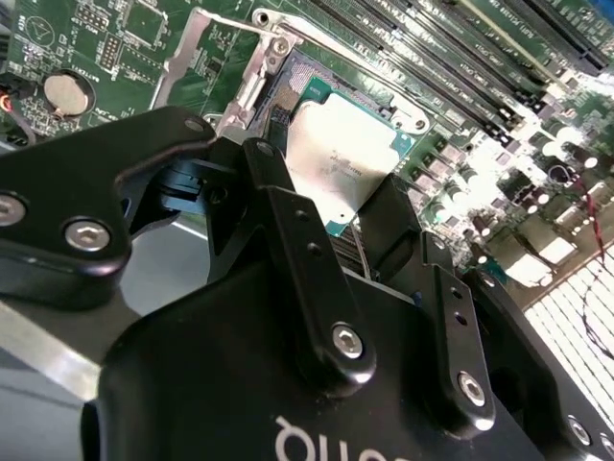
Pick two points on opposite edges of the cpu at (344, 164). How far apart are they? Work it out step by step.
Physical size ≈ 4.5 cm
Edges: (291, 120), (374, 189)
Size in the image = sqrt((374 - 291)^2 + (189 - 120)^2) = 108 px
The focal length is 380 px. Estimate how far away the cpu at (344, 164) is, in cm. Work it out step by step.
Depth = focal length * physical size / size in the image = 380 * 4.5 / 108 = 15.8 cm
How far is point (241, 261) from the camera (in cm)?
10.0
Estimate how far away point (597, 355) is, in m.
0.19
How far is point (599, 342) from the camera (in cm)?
19.0
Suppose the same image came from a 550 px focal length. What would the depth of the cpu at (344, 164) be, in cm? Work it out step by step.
Depth = focal length * physical size / size in the image = 550 * 4.5 / 108 = 22.9 cm
